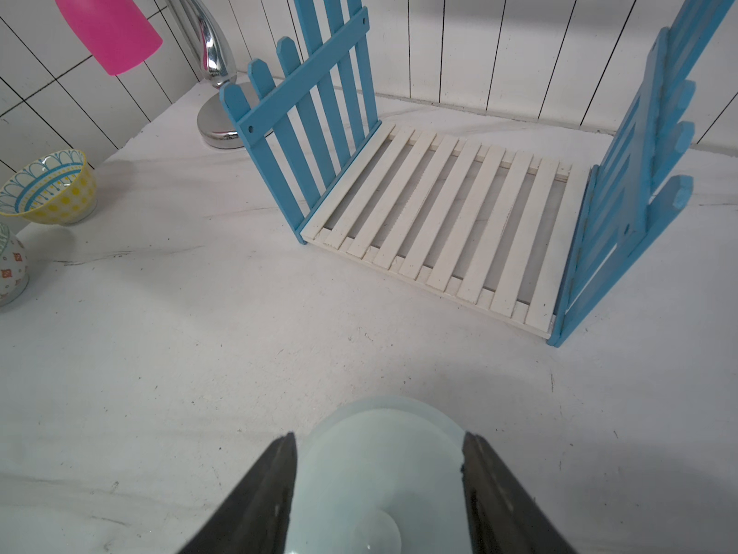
| lens-to-pink goblet near column 110, row 33 distance | 0.39 m. |
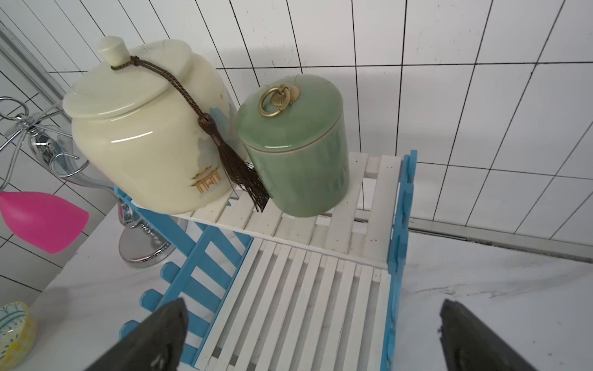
| lens-to-pixel column 139, row 71 distance | 0.20 m. |
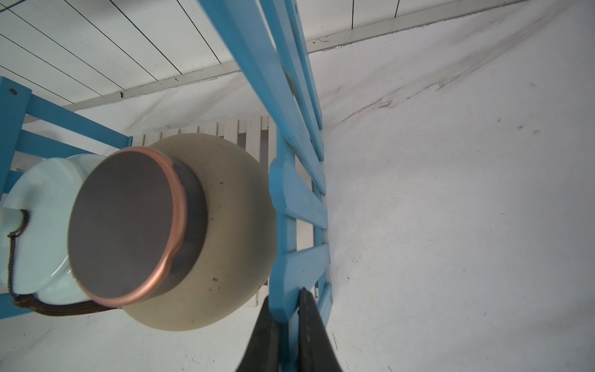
| lens-to-tan canister near column 225, row 231 distance | 0.11 m. |
